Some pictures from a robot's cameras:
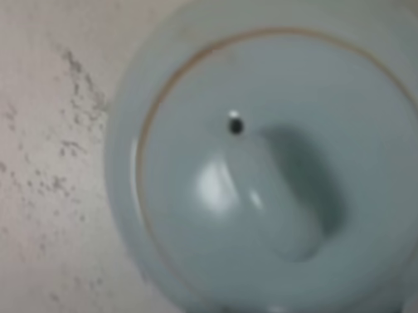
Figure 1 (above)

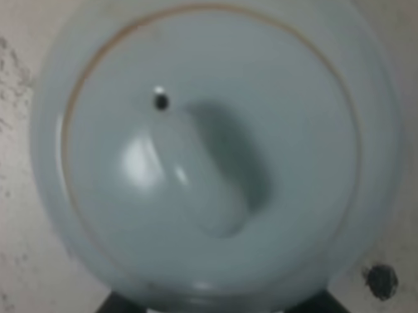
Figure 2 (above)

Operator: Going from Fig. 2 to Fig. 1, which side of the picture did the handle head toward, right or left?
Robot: right
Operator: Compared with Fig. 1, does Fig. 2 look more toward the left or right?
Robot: right
